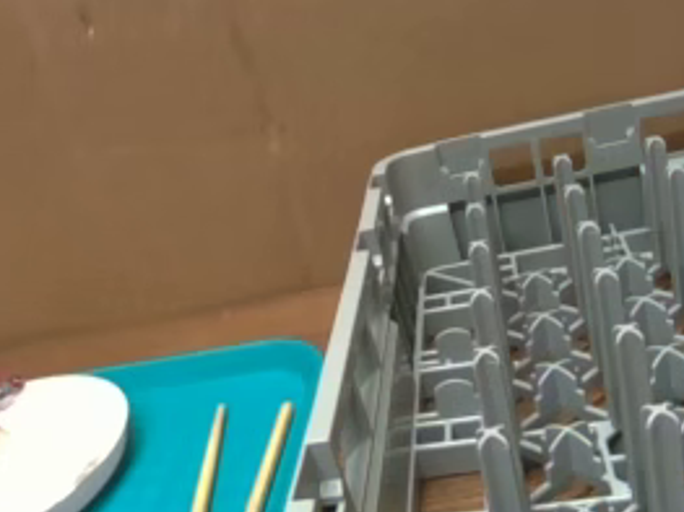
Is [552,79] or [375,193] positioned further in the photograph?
[552,79]

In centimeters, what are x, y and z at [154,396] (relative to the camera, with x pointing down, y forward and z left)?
(9.4, 55.6, 12.4)

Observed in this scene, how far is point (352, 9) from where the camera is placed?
58.1 centimetres

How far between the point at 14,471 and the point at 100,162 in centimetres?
24.6

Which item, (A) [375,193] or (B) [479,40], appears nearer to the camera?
(A) [375,193]

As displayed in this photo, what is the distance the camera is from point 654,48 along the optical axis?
56.8 centimetres

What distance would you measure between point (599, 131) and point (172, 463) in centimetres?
33.8

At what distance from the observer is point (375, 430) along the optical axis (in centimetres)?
34.5

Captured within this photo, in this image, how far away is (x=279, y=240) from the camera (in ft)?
2.141

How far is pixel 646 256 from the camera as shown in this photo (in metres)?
0.535

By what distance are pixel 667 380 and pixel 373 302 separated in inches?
5.67

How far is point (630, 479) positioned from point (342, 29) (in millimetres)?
367

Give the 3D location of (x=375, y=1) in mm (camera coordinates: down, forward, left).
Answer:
(-170, 577, -23)

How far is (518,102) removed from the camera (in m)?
0.592

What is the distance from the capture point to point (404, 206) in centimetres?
56.8

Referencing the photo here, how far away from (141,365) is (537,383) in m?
0.281

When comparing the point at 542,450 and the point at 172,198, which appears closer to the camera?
the point at 542,450

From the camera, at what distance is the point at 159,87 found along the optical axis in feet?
2.021

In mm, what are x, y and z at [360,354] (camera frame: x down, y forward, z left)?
(43, 360, -8)

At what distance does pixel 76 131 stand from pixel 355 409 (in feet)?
1.324

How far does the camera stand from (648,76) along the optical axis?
575 mm

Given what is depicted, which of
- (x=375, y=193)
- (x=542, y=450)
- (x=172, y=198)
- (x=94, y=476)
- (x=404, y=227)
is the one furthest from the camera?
(x=172, y=198)

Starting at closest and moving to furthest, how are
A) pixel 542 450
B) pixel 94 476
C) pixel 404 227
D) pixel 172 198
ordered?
pixel 542 450, pixel 94 476, pixel 404 227, pixel 172 198
